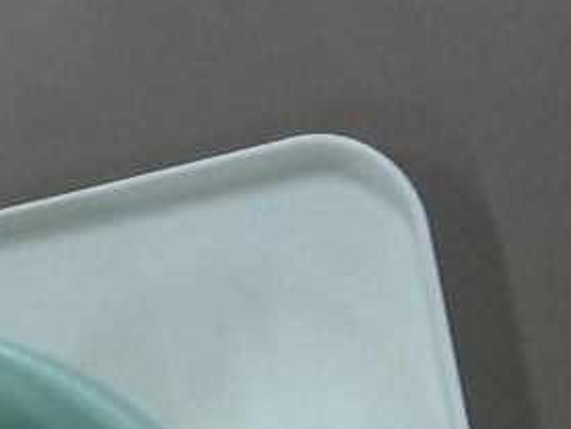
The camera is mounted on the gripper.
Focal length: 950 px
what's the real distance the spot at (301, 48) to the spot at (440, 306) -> 9.2cm.
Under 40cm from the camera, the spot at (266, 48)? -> Yes.
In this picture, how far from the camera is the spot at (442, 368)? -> 26.3cm.
